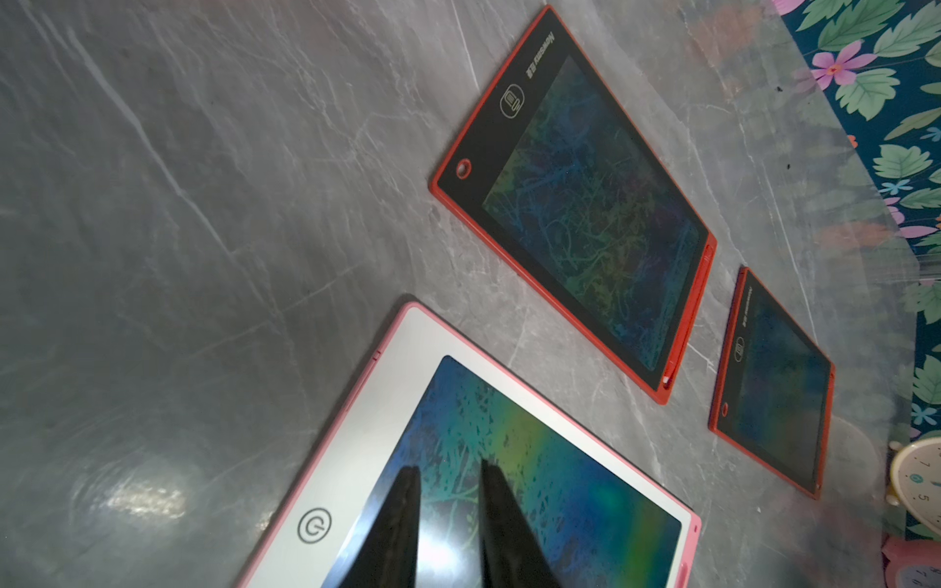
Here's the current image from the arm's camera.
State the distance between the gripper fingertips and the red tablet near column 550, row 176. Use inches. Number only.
6.5
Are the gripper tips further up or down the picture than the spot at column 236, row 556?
up
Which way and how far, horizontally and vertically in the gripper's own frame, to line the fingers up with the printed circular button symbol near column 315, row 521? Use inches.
left 2.4, then down 2.0
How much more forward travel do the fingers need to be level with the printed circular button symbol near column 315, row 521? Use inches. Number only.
0.7
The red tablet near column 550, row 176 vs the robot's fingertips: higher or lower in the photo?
higher
